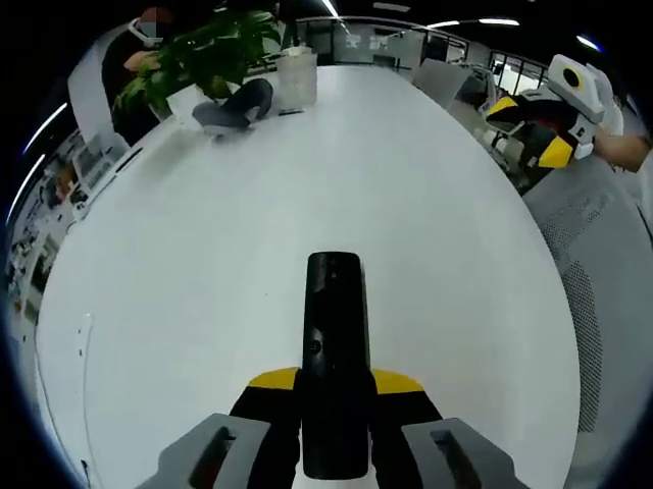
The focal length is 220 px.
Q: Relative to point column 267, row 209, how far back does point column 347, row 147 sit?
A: 6.1 centimeters
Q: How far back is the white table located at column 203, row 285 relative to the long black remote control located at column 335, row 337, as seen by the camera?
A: 4.5 centimeters
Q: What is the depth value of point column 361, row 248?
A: 17.4 centimeters
